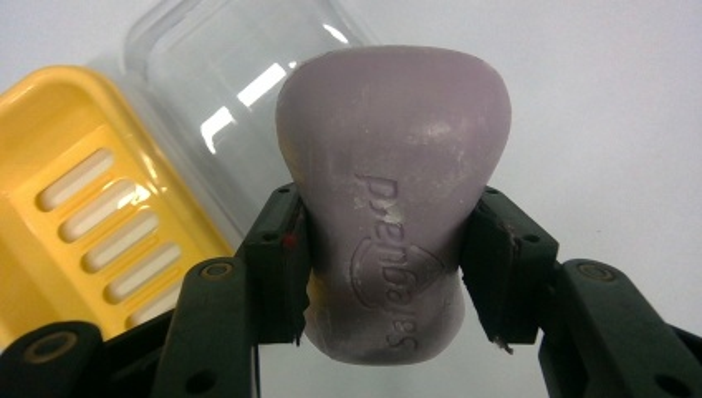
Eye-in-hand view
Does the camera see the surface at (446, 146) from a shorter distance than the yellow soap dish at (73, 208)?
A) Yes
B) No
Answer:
A) Yes
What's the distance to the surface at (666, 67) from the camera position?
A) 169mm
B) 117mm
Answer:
A) 169mm
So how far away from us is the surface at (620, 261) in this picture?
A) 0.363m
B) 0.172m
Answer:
B) 0.172m
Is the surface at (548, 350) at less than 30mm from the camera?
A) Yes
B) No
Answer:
B) No
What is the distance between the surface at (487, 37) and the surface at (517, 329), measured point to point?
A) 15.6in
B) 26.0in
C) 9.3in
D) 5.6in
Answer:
D) 5.6in
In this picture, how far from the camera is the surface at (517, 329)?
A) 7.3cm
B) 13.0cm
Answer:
A) 7.3cm
